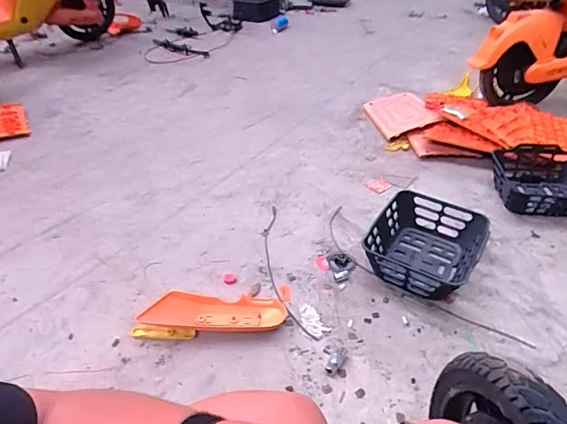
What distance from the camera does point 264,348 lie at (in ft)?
3.346

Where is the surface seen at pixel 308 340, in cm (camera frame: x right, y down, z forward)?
(6.0, 31.2, 102.8)

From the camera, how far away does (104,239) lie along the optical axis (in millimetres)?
1267

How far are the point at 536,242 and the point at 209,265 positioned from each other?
1035 millimetres

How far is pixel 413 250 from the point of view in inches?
51.03

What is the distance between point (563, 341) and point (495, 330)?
171mm

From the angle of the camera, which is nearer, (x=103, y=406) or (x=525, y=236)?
(x=103, y=406)

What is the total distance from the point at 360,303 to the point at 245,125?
102.4 cm

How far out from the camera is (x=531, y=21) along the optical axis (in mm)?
1944

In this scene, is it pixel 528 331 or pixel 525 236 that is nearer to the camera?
pixel 528 331

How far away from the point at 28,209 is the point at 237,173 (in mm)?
692

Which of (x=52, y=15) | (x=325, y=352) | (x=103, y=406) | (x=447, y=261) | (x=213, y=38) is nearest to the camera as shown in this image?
(x=103, y=406)

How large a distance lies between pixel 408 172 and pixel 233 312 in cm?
97.5

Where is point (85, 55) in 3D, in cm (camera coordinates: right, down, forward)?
(-97.0, -76.5, 208.2)

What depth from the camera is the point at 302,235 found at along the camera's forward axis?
1.365 meters

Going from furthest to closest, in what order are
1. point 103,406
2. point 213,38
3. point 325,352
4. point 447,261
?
1. point 213,38
2. point 447,261
3. point 325,352
4. point 103,406

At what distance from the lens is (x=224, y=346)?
1.021 metres

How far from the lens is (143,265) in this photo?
3.934ft

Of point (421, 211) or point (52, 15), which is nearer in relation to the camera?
point (421, 211)

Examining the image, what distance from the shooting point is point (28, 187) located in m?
1.435

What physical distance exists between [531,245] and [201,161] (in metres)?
1.155

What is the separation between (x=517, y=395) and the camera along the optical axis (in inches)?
20.51

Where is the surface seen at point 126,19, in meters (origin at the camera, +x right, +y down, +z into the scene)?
(-0.777, -0.954, 2.108)
